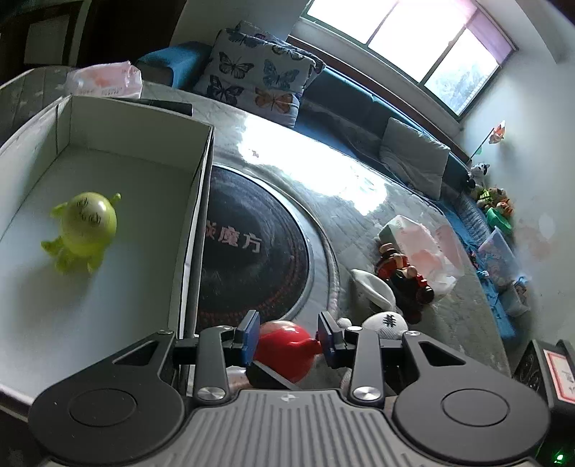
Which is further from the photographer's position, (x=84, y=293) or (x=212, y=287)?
(x=212, y=287)

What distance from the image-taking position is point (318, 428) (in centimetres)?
5.0

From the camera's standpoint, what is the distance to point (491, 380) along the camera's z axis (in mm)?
54

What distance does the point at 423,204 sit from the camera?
25.35 inches

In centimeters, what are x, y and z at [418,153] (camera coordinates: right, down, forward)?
(95.6, -73.6, 170.8)

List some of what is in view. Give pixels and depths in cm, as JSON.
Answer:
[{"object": "white box", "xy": [199, 187], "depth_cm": 19.0}, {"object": "pink plastic packet", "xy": [427, 247], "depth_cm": 33.0}, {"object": "black round disc", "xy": [251, 251], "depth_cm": 27.7}, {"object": "white ball toy", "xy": [386, 323], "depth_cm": 23.2}, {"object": "yellow-green toy", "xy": [84, 230], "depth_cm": 14.7}]

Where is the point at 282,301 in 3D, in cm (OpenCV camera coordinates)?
(-0.6, 4.6, 25.6)

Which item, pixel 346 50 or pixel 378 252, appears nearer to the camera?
pixel 378 252

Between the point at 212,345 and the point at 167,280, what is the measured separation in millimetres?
138

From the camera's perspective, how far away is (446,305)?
0.39 m

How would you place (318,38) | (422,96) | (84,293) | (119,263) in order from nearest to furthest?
(84,293), (119,263), (318,38), (422,96)

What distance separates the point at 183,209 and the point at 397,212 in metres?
0.42

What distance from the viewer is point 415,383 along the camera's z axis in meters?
0.06

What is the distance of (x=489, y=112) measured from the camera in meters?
1.91

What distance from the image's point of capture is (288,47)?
4.149 ft

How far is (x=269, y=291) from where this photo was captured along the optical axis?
0.843ft

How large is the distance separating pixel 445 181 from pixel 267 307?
224.8 centimetres

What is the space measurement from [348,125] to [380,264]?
5.421 ft
